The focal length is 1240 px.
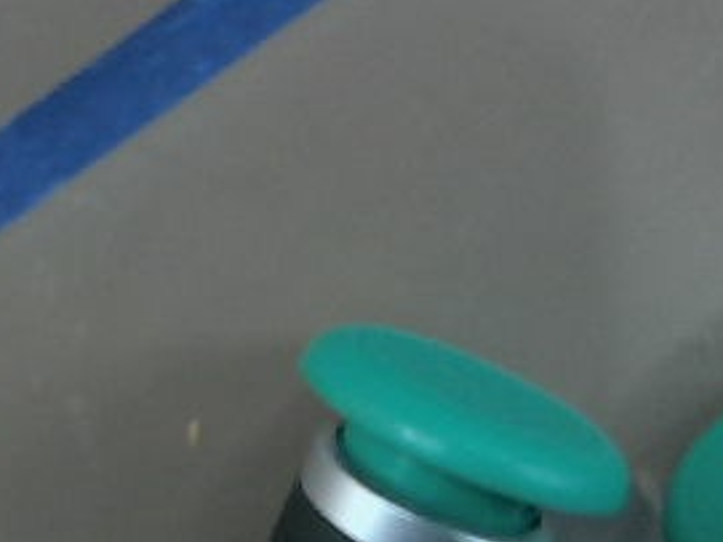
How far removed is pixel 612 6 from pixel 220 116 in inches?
1.99

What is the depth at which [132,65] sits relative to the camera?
0.14 metres

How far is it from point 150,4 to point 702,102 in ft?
0.23

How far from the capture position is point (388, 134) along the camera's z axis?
15.4cm

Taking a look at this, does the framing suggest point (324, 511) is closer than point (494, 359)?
Yes

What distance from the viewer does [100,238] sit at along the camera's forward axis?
0.487 ft

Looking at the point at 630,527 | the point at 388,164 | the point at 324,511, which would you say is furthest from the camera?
the point at 630,527

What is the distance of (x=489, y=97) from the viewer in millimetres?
156

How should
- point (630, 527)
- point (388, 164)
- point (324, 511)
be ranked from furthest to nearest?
1. point (630, 527)
2. point (388, 164)
3. point (324, 511)

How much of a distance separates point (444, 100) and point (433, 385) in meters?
0.04

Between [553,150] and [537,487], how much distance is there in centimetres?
4.6

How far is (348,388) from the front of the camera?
137 mm

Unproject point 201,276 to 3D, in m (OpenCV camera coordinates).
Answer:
(-0.020, 0.001, 0.153)

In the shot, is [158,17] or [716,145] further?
[716,145]

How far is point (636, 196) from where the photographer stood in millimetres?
164

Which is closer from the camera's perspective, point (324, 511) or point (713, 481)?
point (324, 511)

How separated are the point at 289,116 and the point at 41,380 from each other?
0.147 feet

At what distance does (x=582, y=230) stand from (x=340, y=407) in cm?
4.5

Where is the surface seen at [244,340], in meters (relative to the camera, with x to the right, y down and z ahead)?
(-0.015, 0.009, 0.156)

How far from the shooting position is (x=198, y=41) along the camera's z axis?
14.6 centimetres

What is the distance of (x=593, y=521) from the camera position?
0.17 metres

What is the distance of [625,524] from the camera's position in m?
0.17

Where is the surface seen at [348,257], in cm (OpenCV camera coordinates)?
(-0.2, -0.2, 15.6)
